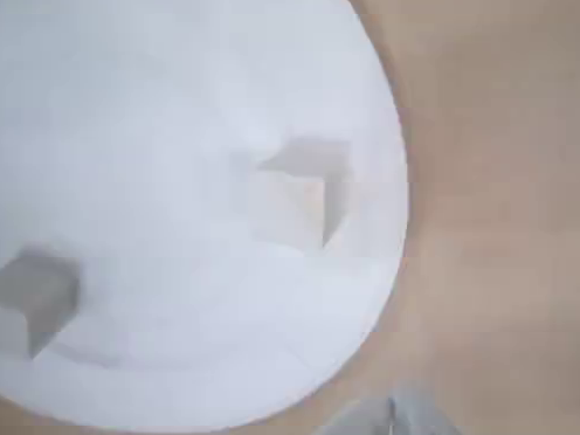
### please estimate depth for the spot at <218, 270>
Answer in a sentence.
Its depth is about 14.7cm.

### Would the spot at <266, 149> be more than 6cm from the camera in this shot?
yes

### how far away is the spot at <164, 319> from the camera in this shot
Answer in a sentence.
It's roughly 15.5cm from the lens.

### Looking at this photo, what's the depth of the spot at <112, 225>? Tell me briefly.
About 14.6cm from the camera.

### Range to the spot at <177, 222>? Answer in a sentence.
I'd say 14.4cm.

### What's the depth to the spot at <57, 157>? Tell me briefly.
Approximately 14.0cm.

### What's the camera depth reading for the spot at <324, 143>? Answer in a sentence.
The depth is 12.2cm.

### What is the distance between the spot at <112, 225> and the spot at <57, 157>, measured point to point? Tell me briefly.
Best guess: 2.8cm.

